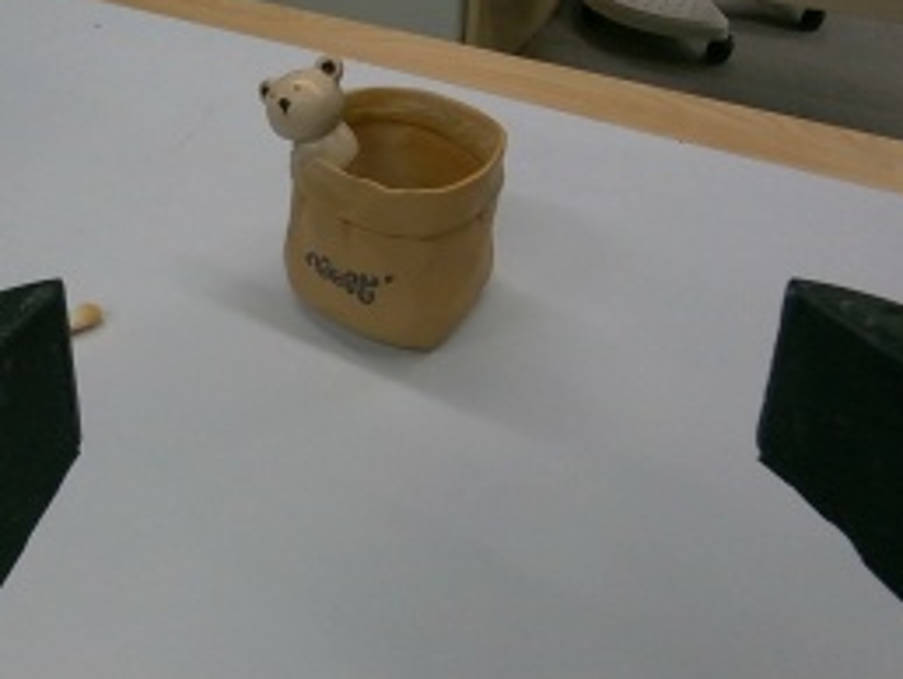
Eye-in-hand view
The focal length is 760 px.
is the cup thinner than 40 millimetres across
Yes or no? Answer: No.
